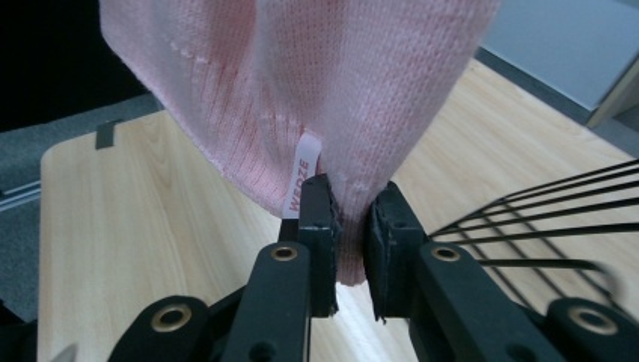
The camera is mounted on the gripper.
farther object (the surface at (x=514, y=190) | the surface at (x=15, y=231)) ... the surface at (x=15, y=231)
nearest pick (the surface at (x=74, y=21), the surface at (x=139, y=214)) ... the surface at (x=139, y=214)
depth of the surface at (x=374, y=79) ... 7.4 cm
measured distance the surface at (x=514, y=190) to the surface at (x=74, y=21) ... 136.1 cm
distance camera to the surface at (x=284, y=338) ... 5.0 cm
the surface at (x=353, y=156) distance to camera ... 8.6 cm
